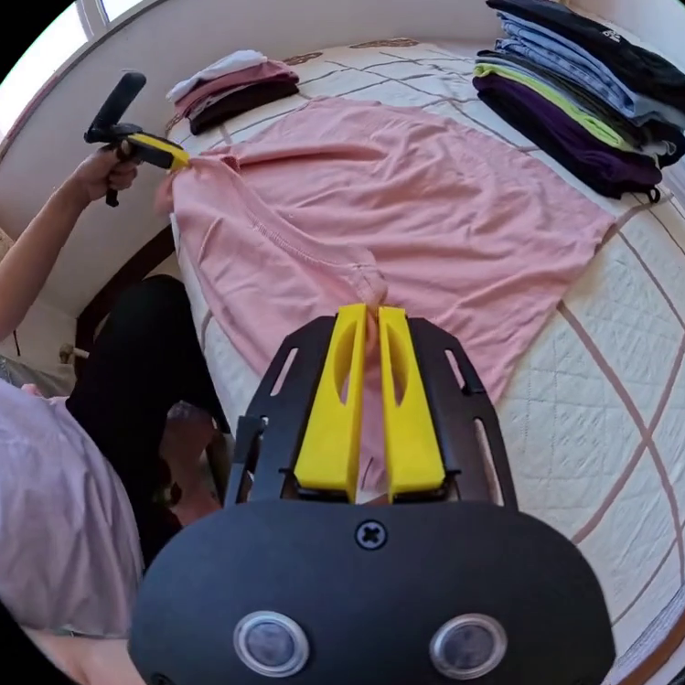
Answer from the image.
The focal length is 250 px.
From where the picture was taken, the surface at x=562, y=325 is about 0.180 meters away.
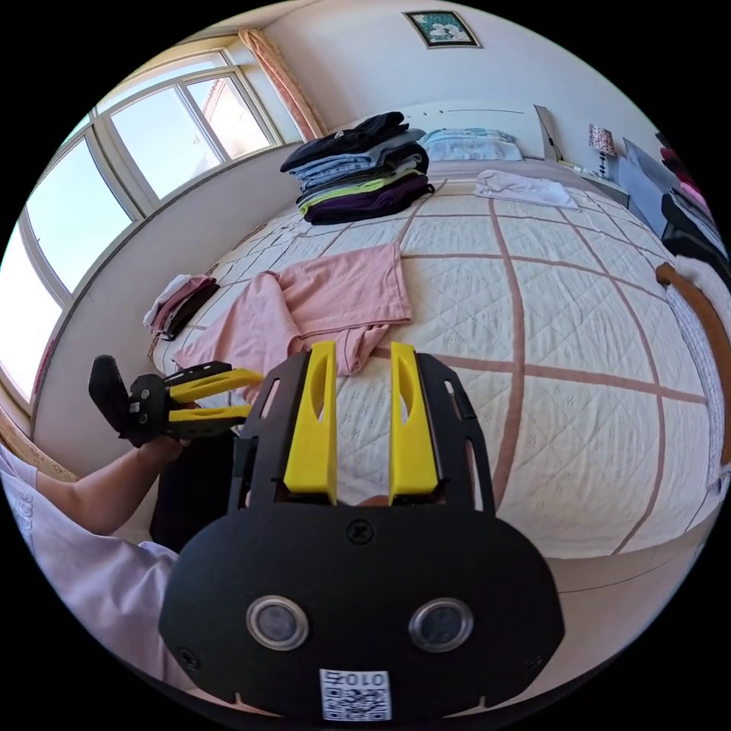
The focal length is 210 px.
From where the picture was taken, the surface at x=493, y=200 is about 0.389 meters away.
